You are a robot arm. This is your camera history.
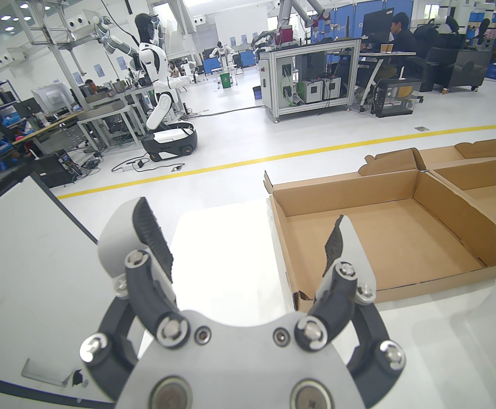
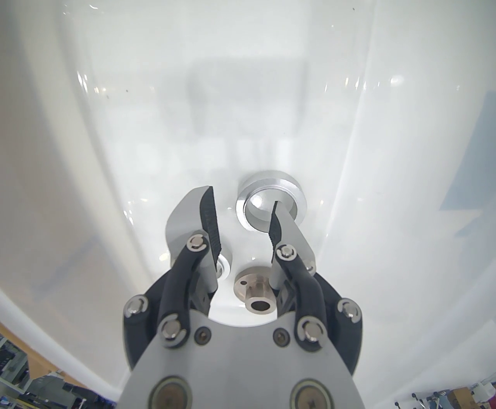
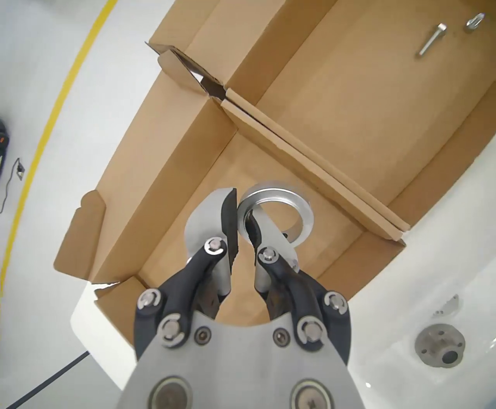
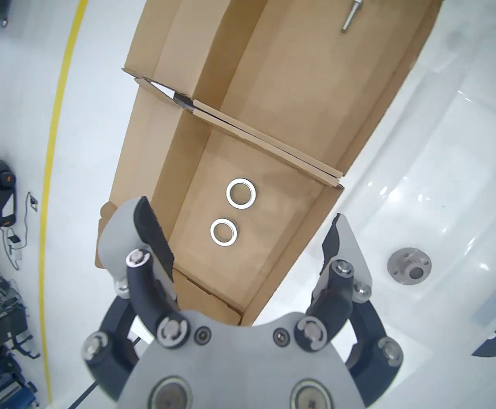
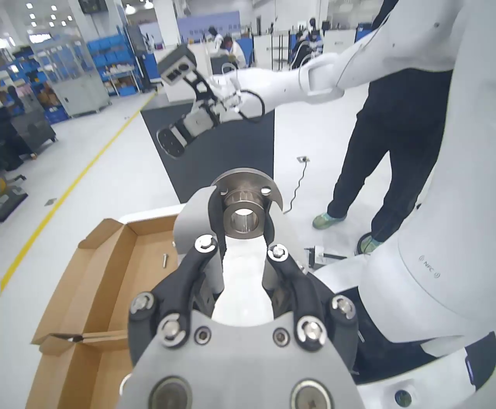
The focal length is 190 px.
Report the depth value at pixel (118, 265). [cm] 50.9 centimetres.
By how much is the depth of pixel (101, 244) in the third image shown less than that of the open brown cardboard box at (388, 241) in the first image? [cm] 5.1 centimetres.
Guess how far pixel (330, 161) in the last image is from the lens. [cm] 208.9 centimetres.
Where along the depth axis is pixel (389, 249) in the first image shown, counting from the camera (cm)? 31.0 centimetres.
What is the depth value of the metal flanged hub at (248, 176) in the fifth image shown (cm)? 12.8 centimetres.
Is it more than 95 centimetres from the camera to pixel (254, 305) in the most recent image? No.
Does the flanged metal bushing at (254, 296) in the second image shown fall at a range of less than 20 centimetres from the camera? Yes.
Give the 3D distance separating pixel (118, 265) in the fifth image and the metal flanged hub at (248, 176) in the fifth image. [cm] 55.1 centimetres.
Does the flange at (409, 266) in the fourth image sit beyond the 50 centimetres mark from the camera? No.
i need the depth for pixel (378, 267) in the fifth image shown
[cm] 37.5 centimetres.
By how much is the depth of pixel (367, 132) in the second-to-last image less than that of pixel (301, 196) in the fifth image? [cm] 148.7 centimetres.
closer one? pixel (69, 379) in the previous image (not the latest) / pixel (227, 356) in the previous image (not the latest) Pixel (227, 356) in the previous image (not the latest).
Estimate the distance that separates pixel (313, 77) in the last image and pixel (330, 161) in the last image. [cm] 180.7 centimetres.
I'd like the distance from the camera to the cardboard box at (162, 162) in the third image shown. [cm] 21.3 centimetres.
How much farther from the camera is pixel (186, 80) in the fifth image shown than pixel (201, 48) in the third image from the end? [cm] 10.6 centimetres.
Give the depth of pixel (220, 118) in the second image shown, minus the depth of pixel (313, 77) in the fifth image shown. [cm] -37.1 centimetres.
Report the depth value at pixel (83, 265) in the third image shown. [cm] 27.0 centimetres.
